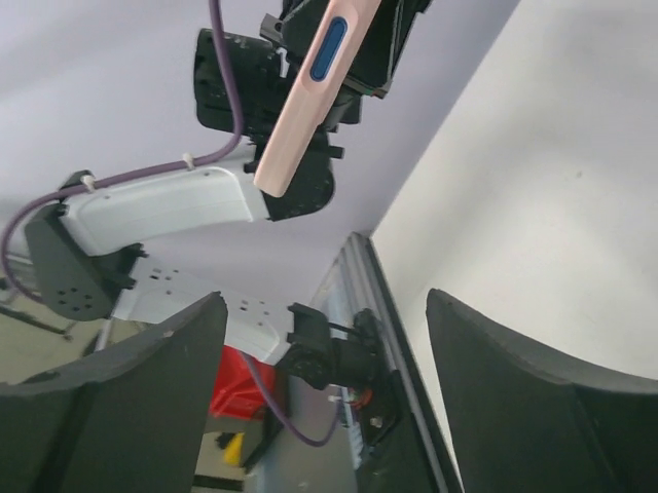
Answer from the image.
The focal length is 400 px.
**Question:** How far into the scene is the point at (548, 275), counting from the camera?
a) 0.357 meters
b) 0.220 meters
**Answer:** a)

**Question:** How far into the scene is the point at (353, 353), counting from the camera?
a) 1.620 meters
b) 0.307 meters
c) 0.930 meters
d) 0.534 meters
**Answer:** d)

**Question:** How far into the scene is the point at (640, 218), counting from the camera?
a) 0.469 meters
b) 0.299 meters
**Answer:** b)

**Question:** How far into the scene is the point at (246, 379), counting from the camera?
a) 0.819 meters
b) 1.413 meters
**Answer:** a)

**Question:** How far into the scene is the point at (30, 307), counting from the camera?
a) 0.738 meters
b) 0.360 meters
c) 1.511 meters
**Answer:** a)

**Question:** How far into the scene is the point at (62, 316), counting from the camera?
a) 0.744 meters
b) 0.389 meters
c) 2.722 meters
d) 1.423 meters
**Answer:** b)

